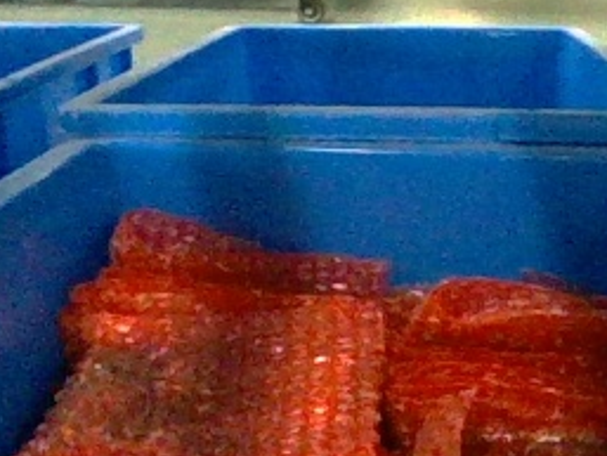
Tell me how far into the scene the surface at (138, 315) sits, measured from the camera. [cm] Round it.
45

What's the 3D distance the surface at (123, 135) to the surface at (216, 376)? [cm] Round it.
17

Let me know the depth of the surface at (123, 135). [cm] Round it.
52

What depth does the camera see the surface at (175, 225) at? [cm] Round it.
48

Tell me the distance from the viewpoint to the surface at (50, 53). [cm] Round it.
97

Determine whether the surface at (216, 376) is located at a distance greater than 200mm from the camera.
Yes.

